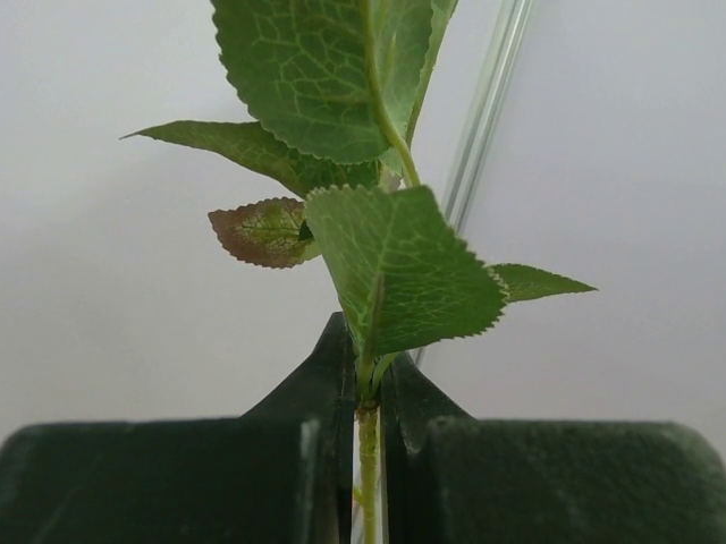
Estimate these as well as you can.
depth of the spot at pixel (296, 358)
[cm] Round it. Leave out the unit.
55

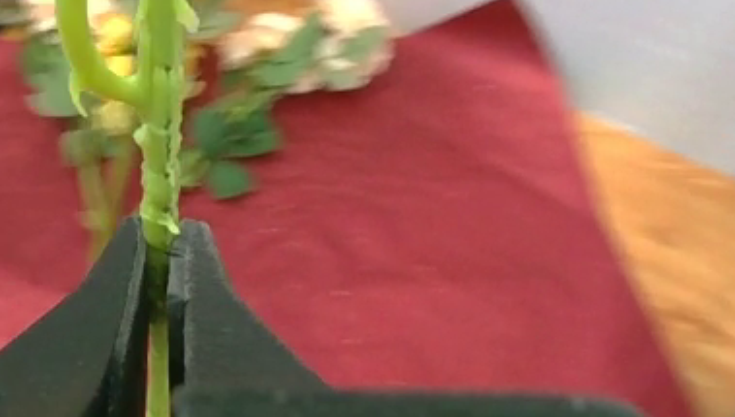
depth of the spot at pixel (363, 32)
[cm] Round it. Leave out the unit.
64

